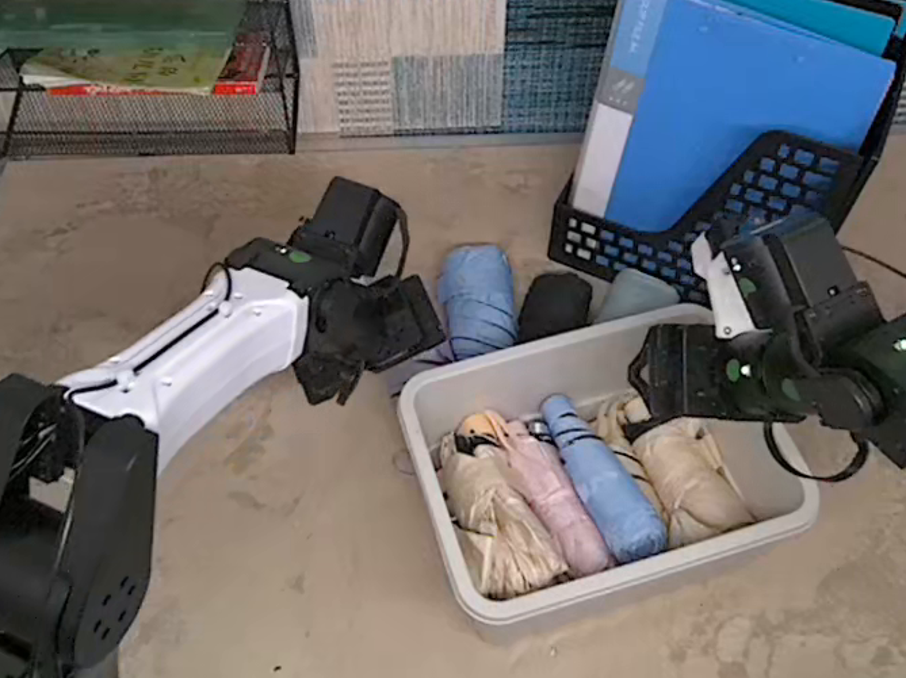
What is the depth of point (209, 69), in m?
1.03
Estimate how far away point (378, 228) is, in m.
0.78
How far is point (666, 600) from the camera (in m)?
0.88
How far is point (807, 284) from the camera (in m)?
0.61
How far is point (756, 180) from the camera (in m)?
0.91
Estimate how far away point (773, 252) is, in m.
0.62
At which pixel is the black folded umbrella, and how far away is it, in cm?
(555, 301), 106.3 cm
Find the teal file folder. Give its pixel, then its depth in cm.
(868, 18), 89.7 cm
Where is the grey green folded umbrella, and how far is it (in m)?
(630, 291), 1.051 m
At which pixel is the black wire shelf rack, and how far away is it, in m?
(191, 57), 1.038 m
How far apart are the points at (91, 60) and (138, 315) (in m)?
0.27
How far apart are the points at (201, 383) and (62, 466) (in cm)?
8.3
